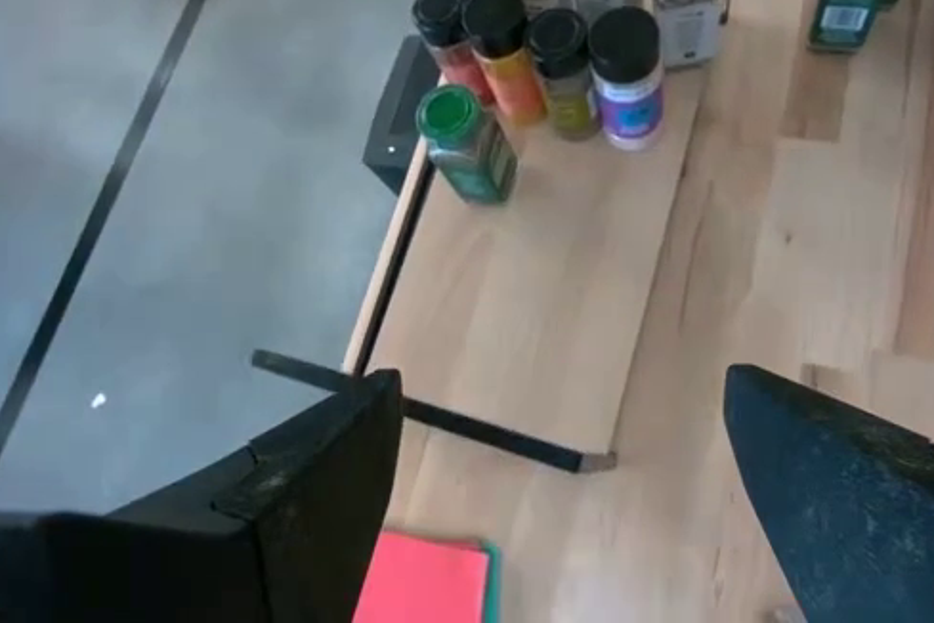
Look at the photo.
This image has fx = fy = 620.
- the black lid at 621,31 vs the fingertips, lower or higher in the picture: higher
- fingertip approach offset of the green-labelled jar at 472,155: 33.4cm
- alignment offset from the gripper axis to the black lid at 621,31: right 6.6cm, up 7.3cm
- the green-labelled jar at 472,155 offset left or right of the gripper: left 3.1cm
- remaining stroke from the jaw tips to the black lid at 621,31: 32.8cm
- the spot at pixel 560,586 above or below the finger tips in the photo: below
